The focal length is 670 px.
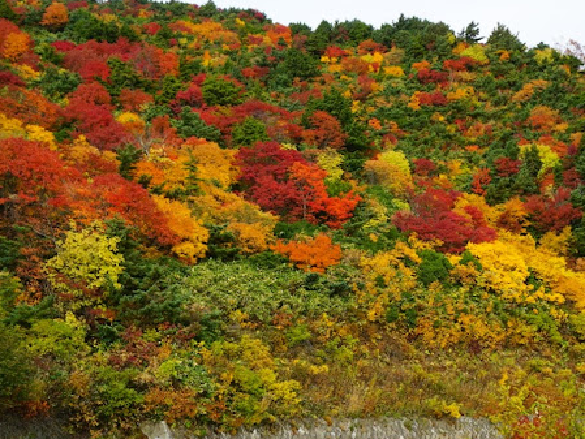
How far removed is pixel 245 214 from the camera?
38.8 m

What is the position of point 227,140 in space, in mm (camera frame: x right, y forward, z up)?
(-4905, 51831, 6040)

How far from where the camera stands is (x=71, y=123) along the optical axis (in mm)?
45814

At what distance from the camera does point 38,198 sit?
29573 millimetres

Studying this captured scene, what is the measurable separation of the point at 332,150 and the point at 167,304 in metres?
28.5

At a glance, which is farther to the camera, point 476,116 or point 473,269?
point 476,116

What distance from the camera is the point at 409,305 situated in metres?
34.0

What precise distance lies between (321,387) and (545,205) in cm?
2588

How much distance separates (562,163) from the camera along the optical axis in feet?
175

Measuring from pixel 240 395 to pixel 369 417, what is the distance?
666 cm

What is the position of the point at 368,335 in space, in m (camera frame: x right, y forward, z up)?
(3.74, 32.49, -5.74)

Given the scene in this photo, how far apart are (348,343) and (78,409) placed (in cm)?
1337

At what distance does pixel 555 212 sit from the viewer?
4490 centimetres

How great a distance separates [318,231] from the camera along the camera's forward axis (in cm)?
3931

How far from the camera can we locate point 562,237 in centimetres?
4366

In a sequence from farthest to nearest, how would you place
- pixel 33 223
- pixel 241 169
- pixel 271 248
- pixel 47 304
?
1. pixel 241 169
2. pixel 271 248
3. pixel 33 223
4. pixel 47 304

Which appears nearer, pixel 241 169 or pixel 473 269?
pixel 473 269

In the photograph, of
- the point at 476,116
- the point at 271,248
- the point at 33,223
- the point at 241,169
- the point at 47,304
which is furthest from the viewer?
the point at 476,116

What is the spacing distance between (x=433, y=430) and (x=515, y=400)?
79.3 ft

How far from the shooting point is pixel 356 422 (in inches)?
1073

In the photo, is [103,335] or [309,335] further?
[309,335]

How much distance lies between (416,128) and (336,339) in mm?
37710

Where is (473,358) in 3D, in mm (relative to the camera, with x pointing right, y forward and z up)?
(9300, 33253, -7159)
